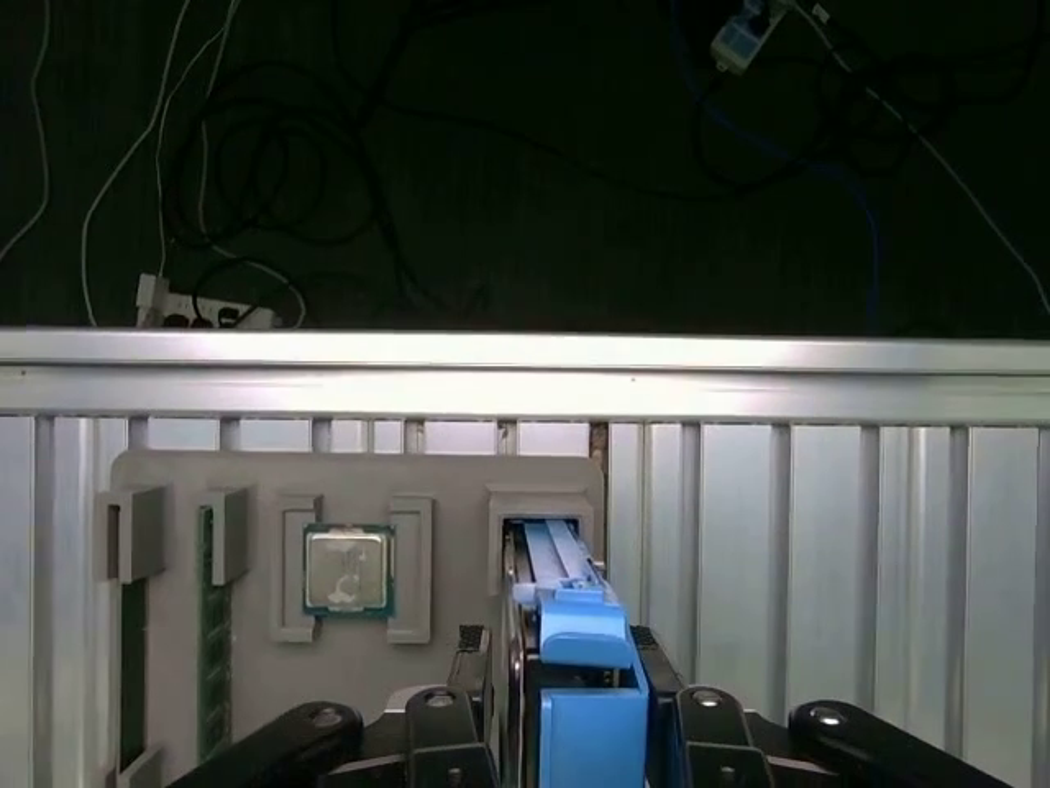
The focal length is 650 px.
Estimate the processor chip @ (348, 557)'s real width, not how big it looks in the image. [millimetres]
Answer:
34 millimetres
